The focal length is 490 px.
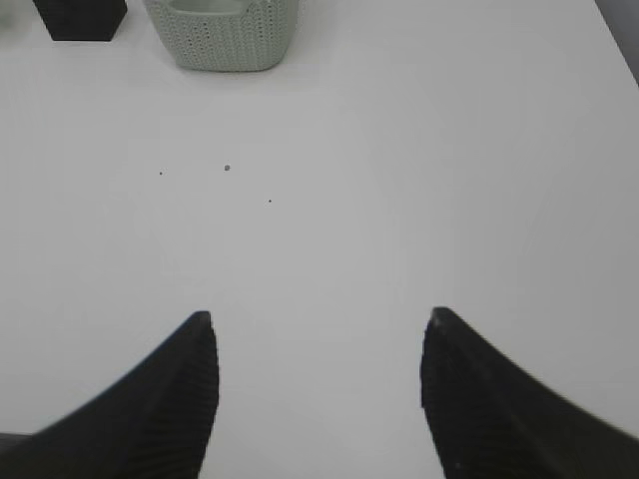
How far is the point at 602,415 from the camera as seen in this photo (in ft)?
1.04

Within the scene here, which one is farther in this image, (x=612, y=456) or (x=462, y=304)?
(x=462, y=304)

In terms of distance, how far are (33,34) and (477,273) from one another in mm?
579

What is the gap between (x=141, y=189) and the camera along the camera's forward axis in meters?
0.44

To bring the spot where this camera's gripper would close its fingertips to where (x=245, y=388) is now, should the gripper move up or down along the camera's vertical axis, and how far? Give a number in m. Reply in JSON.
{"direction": "down", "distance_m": 0.088}

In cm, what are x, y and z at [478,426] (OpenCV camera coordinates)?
(2.7, 3.5, 8.4)

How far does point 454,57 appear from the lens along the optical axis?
54.4 cm

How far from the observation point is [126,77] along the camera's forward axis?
53.8 centimetres

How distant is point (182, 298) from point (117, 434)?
314 mm

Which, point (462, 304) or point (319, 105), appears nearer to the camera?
point (462, 304)

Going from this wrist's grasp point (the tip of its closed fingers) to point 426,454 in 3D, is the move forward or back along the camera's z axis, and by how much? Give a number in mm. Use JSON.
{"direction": "forward", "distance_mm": 184}

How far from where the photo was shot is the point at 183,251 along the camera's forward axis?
0.40 meters

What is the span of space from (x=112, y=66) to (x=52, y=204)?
0.648ft

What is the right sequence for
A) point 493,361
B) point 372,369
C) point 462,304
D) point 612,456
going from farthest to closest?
point 462,304
point 372,369
point 493,361
point 612,456

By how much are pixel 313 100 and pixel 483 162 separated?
0.598 feet

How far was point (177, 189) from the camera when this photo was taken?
17.33 inches

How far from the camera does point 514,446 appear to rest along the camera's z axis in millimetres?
69

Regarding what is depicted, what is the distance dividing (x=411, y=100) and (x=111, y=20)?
36.6 cm

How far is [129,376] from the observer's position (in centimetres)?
8.8

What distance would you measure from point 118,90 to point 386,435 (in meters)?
0.43

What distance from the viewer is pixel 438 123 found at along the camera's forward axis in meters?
0.48

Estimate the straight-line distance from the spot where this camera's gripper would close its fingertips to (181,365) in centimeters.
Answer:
3.9

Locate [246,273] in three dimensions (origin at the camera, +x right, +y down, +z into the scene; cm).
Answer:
(-5.9, 4.2, 38.5)

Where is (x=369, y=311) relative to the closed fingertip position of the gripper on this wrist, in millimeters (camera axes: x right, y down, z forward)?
(37, 42, 242)

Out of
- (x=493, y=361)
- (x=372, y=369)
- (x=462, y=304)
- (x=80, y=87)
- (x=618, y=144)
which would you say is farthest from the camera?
(x=80, y=87)

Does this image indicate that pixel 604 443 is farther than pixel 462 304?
No

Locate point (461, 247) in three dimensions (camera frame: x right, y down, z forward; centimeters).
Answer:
(11.2, 2.2, 39.4)
